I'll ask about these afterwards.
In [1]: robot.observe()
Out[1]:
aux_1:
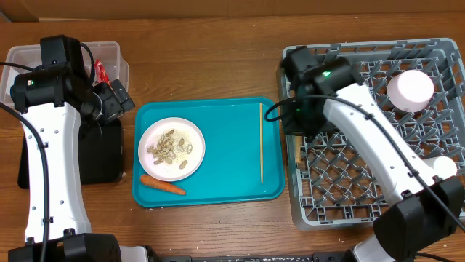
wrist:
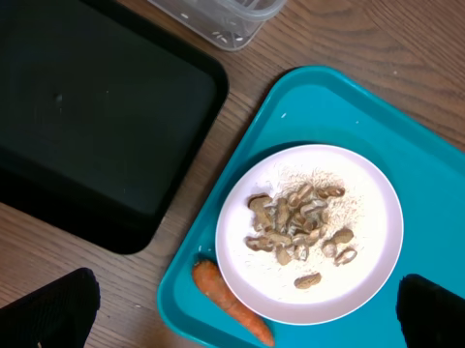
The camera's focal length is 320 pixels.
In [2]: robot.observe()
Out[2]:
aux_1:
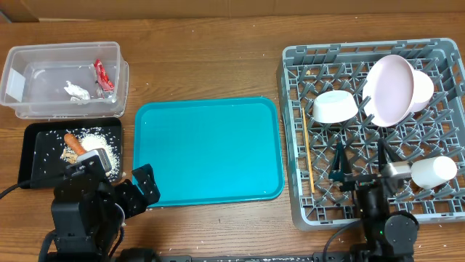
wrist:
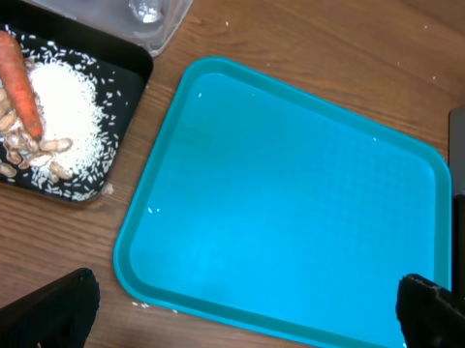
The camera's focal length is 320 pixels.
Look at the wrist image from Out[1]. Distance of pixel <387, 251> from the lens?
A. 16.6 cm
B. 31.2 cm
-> B.
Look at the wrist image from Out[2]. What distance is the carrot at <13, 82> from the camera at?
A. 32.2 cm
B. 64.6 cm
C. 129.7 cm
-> A.
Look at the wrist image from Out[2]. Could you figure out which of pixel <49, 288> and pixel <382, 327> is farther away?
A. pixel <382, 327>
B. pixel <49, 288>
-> A.
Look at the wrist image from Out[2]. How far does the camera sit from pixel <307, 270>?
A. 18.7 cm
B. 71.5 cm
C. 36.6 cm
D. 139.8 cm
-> C.
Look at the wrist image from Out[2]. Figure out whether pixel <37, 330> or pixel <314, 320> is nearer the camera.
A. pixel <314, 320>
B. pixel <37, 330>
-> B.
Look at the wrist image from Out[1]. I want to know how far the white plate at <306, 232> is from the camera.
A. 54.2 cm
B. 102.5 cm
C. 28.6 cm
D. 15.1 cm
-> C.
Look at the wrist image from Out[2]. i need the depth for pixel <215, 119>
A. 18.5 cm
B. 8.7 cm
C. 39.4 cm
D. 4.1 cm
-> C.
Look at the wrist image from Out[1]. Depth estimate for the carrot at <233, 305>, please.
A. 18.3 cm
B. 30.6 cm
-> B.
